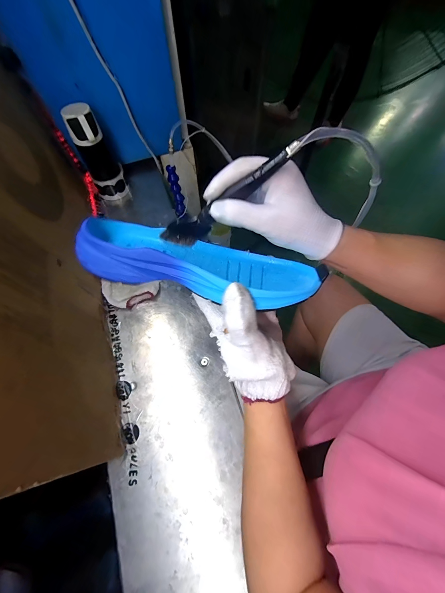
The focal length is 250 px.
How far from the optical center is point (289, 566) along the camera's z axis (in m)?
0.213

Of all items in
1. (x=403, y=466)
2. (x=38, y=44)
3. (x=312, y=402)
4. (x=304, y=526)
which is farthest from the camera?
(x=38, y=44)

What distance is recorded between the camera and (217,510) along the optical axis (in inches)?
15.50

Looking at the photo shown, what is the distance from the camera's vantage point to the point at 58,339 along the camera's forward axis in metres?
0.334

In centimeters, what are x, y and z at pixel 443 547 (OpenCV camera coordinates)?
(13.0, 14.8, 14.8)

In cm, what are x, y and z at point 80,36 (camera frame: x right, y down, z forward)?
(-26.5, -48.4, 46.9)

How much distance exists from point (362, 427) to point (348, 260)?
16.3cm

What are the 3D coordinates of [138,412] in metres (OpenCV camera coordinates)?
(-0.150, 0.208, 0.453)

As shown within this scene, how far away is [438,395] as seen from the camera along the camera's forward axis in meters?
0.213

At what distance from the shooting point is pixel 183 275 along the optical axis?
23.5 centimetres

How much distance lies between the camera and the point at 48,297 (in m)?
0.354

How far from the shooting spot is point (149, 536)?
38.0 centimetres

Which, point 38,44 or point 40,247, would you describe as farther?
point 38,44

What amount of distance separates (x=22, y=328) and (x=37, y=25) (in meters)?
0.550

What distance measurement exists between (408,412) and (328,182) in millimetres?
2078

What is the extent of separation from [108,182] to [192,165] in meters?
0.286

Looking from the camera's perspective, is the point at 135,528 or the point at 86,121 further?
the point at 86,121

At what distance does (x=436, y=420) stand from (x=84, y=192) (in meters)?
0.788

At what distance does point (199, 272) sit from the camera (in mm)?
230

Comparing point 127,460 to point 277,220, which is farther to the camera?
point 127,460

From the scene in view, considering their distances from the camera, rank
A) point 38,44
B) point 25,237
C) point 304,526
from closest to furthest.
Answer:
point 304,526
point 25,237
point 38,44

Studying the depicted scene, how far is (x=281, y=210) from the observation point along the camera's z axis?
22.6 centimetres

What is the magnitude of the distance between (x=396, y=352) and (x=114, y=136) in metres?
0.790
